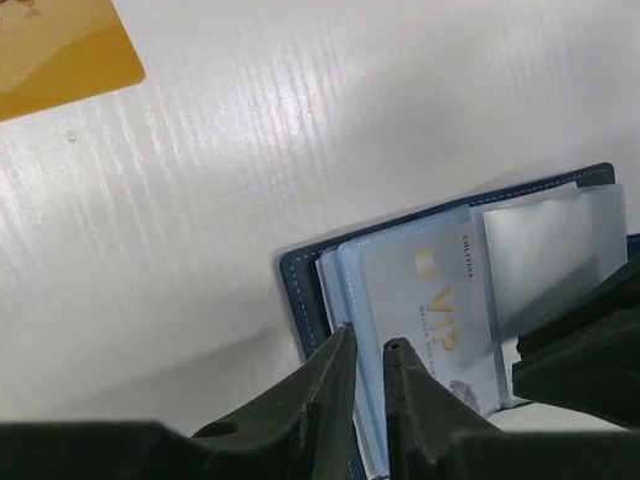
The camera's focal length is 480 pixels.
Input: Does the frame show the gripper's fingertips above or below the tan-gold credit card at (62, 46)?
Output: below
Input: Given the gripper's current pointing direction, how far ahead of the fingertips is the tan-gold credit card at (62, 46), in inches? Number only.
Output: 2.2
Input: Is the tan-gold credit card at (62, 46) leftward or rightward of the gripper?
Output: left
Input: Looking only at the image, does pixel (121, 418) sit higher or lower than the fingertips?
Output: lower
